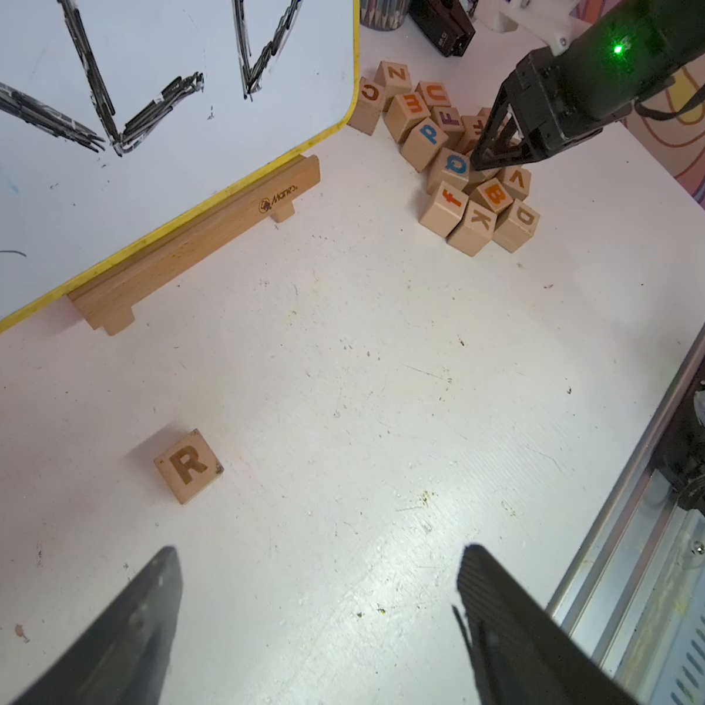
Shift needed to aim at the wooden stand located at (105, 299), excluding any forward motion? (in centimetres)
Left 12.5 cm; up 0.7 cm

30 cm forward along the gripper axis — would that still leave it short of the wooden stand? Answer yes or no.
No

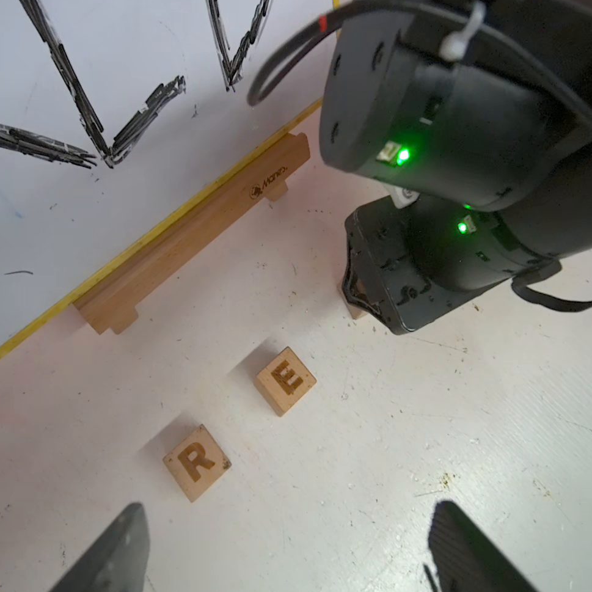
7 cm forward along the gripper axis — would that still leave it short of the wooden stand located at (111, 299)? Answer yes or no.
Yes

